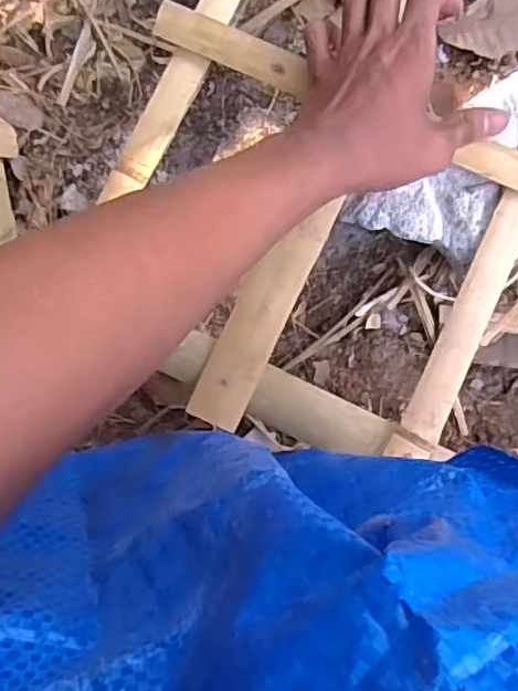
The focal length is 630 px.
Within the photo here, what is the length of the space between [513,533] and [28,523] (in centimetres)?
17.8

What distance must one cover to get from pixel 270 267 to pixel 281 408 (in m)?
0.092

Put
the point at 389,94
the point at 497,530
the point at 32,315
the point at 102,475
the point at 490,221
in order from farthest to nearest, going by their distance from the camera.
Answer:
1. the point at 490,221
2. the point at 389,94
3. the point at 102,475
4. the point at 497,530
5. the point at 32,315

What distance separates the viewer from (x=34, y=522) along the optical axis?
0.254 metres

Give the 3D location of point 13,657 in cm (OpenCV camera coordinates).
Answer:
(-6.9, 8.7, 18.3)

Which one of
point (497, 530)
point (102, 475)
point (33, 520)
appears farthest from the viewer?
point (102, 475)

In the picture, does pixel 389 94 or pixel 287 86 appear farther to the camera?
pixel 287 86

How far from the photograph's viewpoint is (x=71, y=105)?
1.593 ft

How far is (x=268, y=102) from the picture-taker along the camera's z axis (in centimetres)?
46.9

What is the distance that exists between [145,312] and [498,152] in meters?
0.284

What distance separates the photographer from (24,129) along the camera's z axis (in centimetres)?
48.0

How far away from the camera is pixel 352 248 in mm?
473

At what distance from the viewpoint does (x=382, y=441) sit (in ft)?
1.311

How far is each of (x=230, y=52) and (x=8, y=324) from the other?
0.310 metres

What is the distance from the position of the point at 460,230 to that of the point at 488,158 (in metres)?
0.048

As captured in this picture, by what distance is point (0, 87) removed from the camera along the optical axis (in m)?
0.479

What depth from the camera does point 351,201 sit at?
413 mm

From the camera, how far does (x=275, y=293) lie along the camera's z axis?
40.3 cm

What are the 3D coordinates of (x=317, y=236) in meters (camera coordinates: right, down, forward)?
(0.038, -0.071, 0.404)

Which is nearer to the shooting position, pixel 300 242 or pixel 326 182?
pixel 326 182

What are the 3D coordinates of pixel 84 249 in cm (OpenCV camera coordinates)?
(-5.4, -3.0, 19.3)

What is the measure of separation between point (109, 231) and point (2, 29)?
37.1 cm

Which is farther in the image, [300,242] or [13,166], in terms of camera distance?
[13,166]
